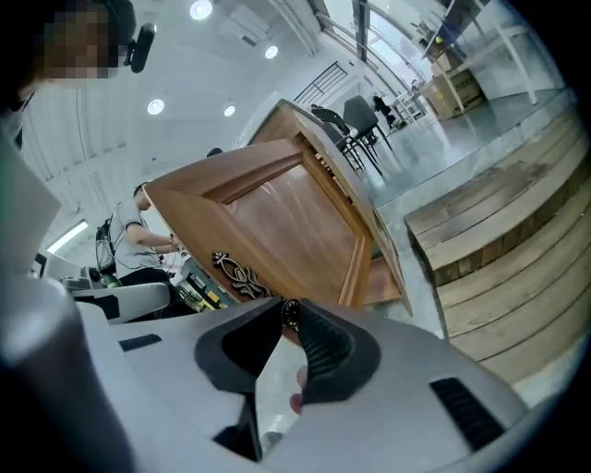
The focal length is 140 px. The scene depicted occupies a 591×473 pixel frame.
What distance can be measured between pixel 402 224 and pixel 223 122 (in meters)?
7.46

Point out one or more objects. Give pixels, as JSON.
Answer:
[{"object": "small dark knob", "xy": [290, 316]}, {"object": "wooden door", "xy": [276, 217]}]

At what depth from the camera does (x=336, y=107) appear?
4.44 meters

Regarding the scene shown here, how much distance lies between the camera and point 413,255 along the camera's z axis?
560 millimetres

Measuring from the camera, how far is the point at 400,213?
57.7 cm

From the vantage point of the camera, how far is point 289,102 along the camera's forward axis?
22.9 centimetres

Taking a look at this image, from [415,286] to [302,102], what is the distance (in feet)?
22.15

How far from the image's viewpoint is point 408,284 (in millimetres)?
480

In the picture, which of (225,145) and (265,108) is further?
(225,145)

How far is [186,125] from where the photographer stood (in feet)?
12.56

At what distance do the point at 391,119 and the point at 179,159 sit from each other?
880.2cm

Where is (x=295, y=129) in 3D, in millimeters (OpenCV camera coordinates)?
(3, -198, 237)

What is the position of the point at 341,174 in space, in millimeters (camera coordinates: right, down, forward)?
(98, -118, 268)

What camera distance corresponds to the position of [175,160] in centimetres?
493.7

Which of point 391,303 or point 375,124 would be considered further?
point 375,124

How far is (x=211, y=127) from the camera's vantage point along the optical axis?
4.76 metres

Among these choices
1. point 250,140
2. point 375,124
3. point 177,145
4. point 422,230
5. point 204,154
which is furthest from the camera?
point 204,154

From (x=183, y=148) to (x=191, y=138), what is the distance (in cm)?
61.9
